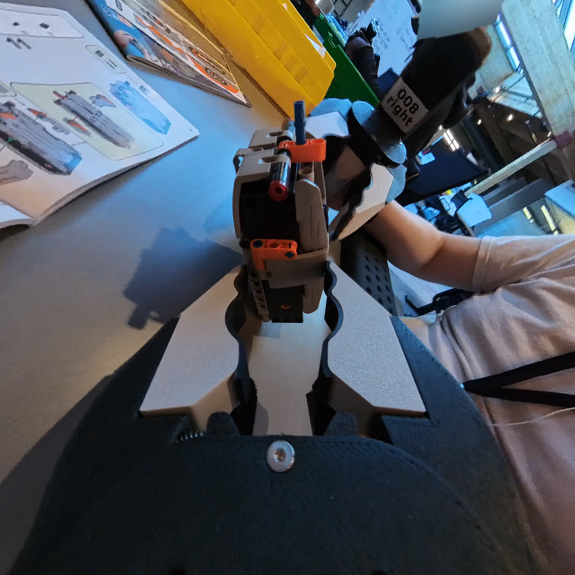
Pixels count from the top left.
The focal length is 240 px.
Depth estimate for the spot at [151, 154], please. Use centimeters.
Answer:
18.8 centimeters.
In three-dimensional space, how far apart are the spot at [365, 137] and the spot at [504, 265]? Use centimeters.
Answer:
33.3 centimeters.
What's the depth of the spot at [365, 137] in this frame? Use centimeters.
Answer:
22.0 centimeters.
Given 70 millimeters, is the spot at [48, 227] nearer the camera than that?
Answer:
No.
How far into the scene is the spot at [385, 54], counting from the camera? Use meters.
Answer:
2.787 meters.
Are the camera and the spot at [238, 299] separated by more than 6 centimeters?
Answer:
Yes.
